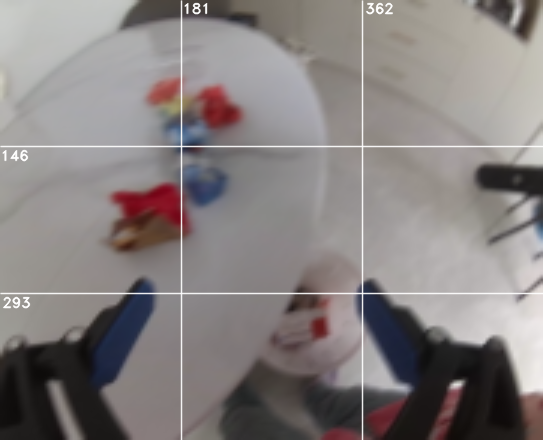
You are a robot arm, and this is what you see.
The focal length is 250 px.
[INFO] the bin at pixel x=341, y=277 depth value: 522 mm
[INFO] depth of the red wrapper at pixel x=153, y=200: 239 mm
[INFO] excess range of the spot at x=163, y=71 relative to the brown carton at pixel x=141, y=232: 151 mm
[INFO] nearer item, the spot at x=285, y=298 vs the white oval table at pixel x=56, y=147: The spot at x=285, y=298
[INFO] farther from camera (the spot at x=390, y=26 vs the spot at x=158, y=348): The spot at x=390, y=26
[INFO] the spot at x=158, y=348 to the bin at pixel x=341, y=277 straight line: 413 mm
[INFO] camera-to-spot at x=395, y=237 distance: 1044 mm
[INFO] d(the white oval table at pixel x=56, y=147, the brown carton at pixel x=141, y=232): 346 mm
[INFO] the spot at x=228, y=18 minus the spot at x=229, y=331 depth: 439 mm
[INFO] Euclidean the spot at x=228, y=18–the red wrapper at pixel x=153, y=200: 799 mm
